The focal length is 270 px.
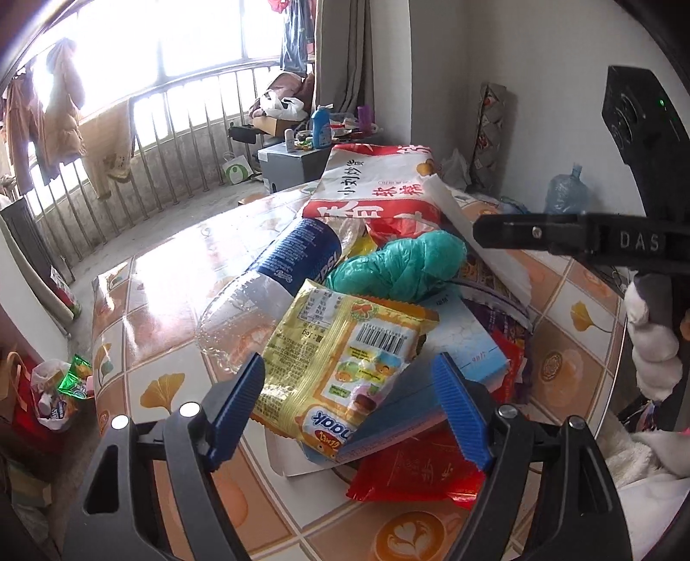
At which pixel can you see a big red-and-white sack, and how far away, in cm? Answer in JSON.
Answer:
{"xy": [380, 185], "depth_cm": 24.8}

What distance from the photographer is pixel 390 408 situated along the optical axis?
131mm

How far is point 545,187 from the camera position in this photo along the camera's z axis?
3.958 feet

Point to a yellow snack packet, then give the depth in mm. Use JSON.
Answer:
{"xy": [345, 350], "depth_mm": 142}

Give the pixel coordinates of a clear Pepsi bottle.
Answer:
[276, 276]

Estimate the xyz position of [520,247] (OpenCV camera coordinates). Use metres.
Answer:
(0.088, -0.022, 0.111)

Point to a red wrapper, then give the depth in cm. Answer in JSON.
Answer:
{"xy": [414, 471], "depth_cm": 13.5}

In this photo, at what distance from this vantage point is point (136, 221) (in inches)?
66.50

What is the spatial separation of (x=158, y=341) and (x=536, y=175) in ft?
6.111

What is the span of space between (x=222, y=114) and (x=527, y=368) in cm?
245.3

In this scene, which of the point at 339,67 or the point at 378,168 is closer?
the point at 378,168

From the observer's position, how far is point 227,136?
6.003 feet

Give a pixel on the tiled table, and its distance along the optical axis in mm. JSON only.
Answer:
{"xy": [164, 310], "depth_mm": 259}

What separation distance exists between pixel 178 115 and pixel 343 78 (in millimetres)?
1372

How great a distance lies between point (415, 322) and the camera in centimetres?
14.1

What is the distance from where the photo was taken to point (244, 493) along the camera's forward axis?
0.127 meters

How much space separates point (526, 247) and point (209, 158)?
2.411 metres

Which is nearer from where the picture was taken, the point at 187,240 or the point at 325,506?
the point at 325,506

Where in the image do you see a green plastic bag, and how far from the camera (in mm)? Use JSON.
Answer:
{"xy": [401, 263], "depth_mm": 166}

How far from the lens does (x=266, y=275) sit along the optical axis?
0.189 meters

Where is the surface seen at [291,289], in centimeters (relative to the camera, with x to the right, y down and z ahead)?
(-3.9, -0.1, 19.2)

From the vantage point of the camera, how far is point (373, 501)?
125 millimetres

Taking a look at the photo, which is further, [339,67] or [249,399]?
[339,67]
